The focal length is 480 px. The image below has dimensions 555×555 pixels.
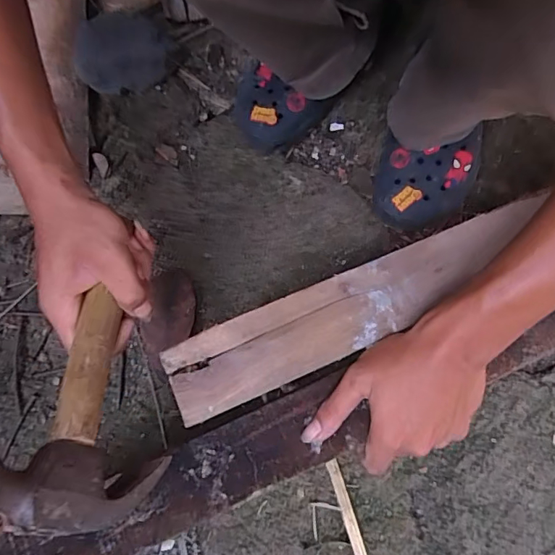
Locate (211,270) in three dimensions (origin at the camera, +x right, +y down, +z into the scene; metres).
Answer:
(-0.072, -0.009, 0.535)

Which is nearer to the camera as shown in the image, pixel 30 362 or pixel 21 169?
pixel 21 169

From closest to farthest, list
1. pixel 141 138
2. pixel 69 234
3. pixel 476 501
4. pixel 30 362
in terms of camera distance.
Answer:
pixel 69 234 → pixel 476 501 → pixel 30 362 → pixel 141 138

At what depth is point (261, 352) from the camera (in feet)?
1.268

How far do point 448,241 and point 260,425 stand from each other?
8.71 inches

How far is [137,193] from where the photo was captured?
57.5cm

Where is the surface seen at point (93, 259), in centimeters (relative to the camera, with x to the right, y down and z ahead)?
(-12.7, -1.4, 33.8)

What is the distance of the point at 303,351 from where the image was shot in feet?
1.264

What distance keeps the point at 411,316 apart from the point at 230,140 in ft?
1.055

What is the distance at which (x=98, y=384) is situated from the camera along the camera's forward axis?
326 mm

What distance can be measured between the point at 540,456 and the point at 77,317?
1.440 ft

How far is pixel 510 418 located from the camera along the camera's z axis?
1.547ft

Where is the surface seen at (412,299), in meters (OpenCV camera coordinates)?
(0.115, 0.018, 0.397)

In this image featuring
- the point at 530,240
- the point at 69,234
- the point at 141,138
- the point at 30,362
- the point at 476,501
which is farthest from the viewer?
the point at 141,138

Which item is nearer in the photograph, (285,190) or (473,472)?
(473,472)

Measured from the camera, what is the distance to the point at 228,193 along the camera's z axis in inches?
22.28

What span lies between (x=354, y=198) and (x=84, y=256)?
0.324 meters

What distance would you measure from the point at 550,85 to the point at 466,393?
0.240m

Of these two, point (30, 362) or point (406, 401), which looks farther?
point (30, 362)

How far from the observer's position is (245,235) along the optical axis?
550mm

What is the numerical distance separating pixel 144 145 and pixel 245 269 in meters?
0.206

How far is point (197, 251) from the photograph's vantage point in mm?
545

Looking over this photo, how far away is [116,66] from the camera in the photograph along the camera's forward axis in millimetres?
553
